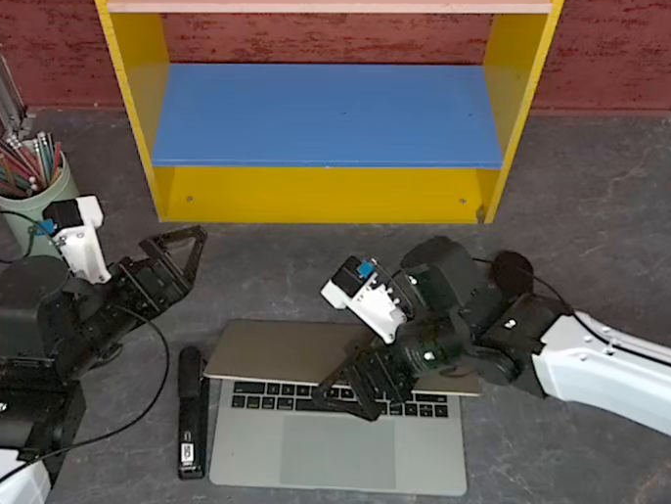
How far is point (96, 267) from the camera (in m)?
0.677
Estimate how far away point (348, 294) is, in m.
0.740
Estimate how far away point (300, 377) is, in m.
0.770
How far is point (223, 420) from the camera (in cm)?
89.2
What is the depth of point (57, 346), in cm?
58.8
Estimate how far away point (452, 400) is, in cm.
89.9
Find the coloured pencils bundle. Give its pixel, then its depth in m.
(22, 165), 0.985 m
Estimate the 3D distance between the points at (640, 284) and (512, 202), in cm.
21.9
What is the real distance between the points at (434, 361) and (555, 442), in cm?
28.7
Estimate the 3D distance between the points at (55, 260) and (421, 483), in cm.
50.7
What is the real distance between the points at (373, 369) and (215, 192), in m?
0.480
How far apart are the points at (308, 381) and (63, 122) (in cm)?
69.9
